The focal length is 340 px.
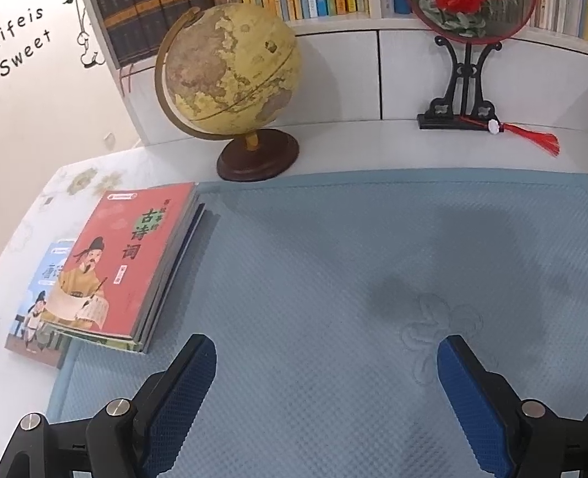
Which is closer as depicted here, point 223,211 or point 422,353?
point 422,353

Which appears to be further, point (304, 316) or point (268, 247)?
point (268, 247)

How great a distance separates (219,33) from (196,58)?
0.128 feet

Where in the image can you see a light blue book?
[38,316]

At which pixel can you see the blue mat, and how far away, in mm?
(355, 278), 358 mm

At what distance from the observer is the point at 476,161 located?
463 mm

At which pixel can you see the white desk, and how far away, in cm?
[537,151], 45.8 cm

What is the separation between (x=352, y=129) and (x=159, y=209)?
0.35 metres

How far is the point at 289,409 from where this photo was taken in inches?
10.99

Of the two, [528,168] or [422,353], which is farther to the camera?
[528,168]

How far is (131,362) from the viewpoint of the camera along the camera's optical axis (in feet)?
1.10

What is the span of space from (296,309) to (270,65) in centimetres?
28.4

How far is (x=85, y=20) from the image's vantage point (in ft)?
4.83

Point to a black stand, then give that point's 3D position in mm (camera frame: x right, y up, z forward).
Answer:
(466,85), at (280, 260, 471)

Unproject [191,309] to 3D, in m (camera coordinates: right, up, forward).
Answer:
(-0.116, -0.079, 0.367)

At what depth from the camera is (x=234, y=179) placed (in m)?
0.52

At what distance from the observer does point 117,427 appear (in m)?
0.07

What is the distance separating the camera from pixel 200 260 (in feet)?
1.35

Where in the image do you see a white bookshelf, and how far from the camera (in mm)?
[377, 27], 448 mm

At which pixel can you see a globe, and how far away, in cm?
(231, 74), 35.9 cm

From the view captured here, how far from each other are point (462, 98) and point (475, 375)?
21.64 inches

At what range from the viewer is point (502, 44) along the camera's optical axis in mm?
411

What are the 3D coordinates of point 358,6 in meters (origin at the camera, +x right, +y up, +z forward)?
(0.099, 0.392, 0.468)
